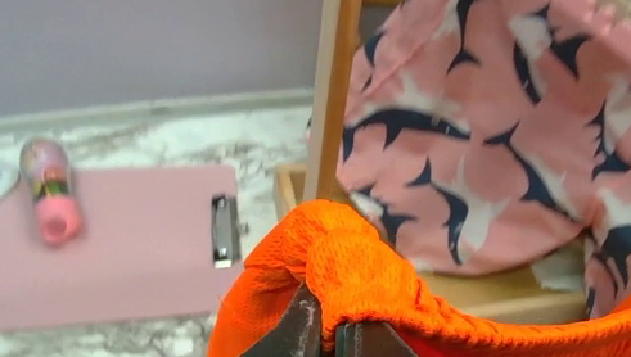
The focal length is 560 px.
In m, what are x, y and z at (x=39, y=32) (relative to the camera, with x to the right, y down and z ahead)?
(-0.321, -0.169, 0.693)

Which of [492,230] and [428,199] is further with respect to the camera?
[428,199]

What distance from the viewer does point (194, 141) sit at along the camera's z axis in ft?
2.46

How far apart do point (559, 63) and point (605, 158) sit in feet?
0.34

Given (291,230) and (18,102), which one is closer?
(291,230)

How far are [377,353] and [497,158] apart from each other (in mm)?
554

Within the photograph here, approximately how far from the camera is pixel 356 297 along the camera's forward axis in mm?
117

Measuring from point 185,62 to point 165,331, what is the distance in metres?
0.38

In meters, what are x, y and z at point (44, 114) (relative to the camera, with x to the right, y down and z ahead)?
(-0.348, -0.080, 0.759)

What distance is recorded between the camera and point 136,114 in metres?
0.78

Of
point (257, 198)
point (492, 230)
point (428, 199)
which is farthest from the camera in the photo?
point (257, 198)

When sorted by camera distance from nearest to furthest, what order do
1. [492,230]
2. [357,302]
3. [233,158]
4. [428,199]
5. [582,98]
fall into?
[357,302] < [582,98] < [492,230] < [428,199] < [233,158]

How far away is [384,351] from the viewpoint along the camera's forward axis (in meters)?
0.09

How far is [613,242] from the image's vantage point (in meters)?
0.49

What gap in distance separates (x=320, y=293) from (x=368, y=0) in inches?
25.80

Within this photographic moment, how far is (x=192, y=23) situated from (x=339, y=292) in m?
0.67

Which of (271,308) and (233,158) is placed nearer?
(271,308)

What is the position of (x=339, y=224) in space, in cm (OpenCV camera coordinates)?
(0.7, 1.2, 14.3)

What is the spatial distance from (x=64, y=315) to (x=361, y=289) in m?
0.51

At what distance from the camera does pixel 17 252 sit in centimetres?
59.9

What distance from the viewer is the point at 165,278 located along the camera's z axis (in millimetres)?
591

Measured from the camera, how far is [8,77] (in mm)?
722

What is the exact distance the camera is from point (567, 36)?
1.661ft
